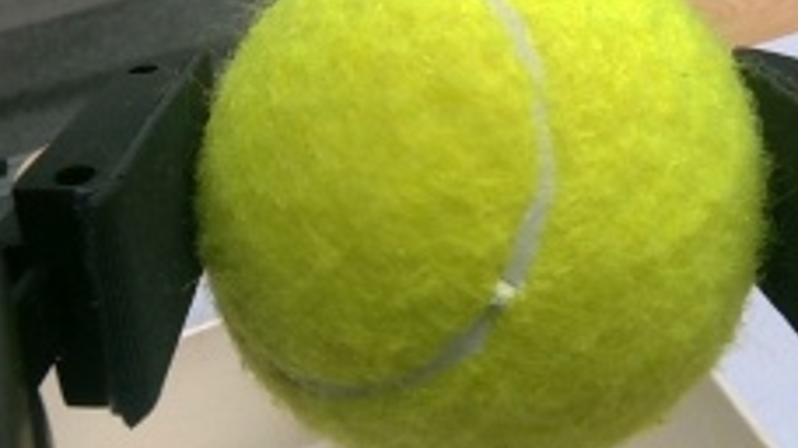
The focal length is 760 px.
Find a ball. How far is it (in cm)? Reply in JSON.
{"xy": [474, 194], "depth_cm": 7.7}
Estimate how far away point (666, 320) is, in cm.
8.2
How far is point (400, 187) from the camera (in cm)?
7.8
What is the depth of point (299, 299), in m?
0.084
